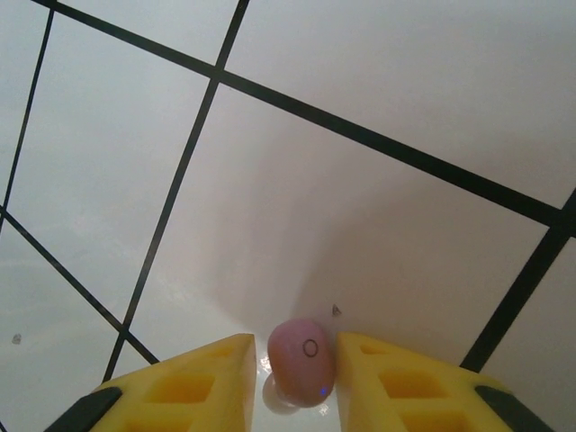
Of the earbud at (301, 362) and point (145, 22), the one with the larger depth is point (145, 22).
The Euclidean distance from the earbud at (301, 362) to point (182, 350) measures 0.052 m.
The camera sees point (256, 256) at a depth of 0.106 m.
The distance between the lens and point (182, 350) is 0.121 m.
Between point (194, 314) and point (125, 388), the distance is 0.054 m.
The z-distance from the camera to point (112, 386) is 0.064 m.
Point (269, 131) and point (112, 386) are 0.073 m apart.
